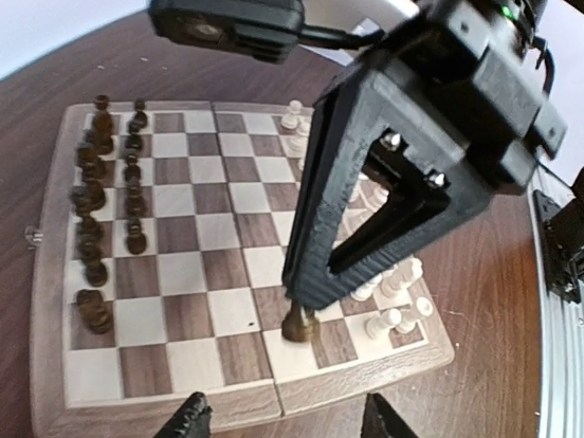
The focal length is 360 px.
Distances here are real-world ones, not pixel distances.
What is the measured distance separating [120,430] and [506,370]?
0.318m

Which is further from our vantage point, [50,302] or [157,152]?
[157,152]

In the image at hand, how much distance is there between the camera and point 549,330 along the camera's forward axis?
0.318 m

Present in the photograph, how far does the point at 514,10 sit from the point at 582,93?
0.543m

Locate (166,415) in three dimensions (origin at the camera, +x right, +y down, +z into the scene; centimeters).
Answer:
(-6.8, 10.7, 16.5)

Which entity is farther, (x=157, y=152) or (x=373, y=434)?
(x=157, y=152)

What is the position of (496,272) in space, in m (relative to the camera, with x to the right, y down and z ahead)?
(0.227, 0.058, 0.348)

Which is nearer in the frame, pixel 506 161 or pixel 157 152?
pixel 506 161

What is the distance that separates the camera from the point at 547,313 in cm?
33.4

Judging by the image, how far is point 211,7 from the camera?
9.9cm

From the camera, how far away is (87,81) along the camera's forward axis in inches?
13.73

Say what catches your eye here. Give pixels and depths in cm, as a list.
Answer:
- board (52, 385): 15.3 cm

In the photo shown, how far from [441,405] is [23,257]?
340 millimetres

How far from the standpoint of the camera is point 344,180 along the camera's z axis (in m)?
0.110

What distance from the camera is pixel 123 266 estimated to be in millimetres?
211

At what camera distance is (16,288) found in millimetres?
198

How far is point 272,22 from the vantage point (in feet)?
0.337

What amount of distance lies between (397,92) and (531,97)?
4.4 centimetres
